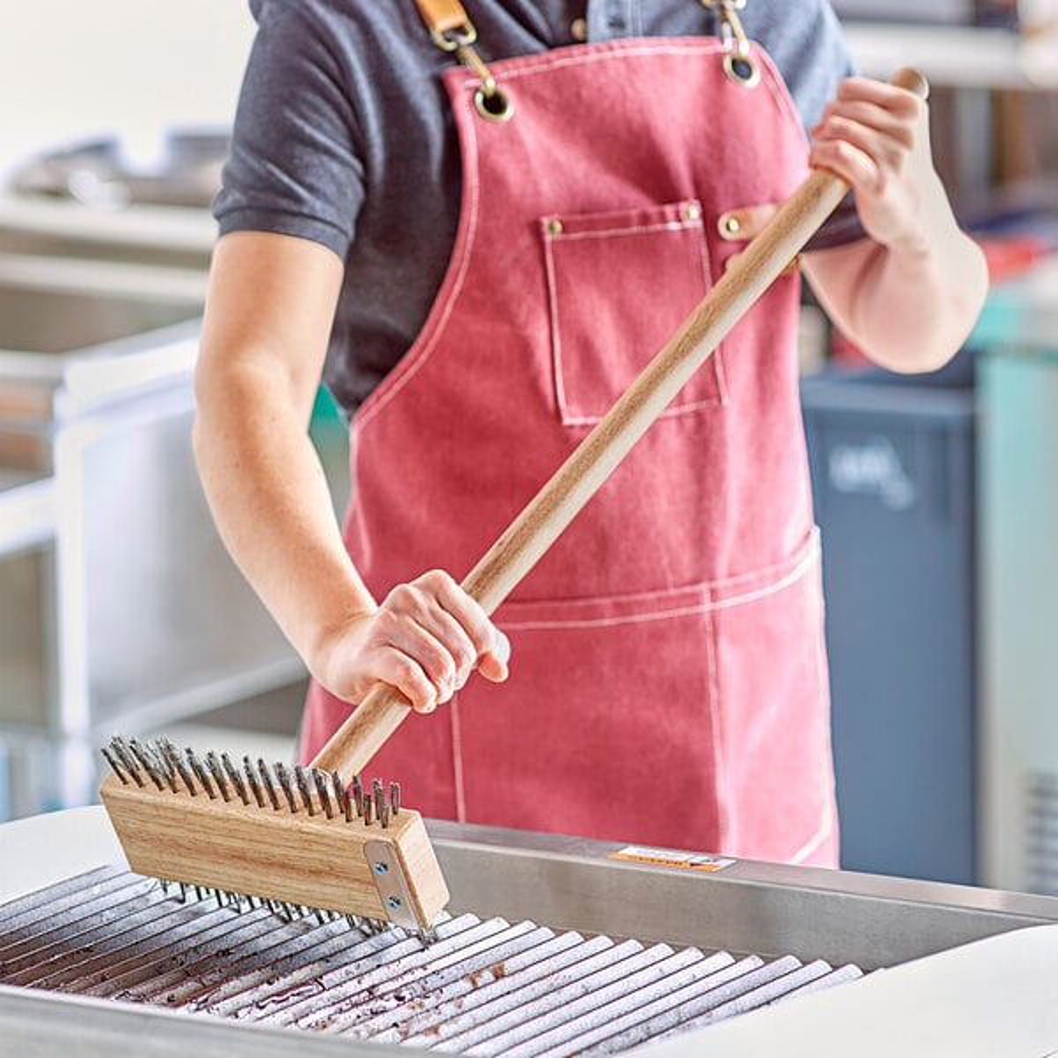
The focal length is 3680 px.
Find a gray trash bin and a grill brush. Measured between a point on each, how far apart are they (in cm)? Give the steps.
Gray trash bin: at (898, 612), depth: about 400.5 cm
Grill brush: at (320, 803), depth: about 211.3 cm
Difference in the image plane: about 52.6 cm
Depth difference = 400.5 - 211.3 = 189.2 cm
Distance = sqrt(difference in the image plane^2 + depth difference^2) = sqrt(52.6^2 + 189.2^2) = 196.4 cm
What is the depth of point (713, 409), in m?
2.60
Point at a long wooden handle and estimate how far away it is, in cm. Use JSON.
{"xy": [614, 434], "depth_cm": 228.4}
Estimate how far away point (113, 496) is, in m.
3.65
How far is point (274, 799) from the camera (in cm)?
212.7
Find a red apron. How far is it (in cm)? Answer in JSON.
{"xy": [683, 512], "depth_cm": 259.6}
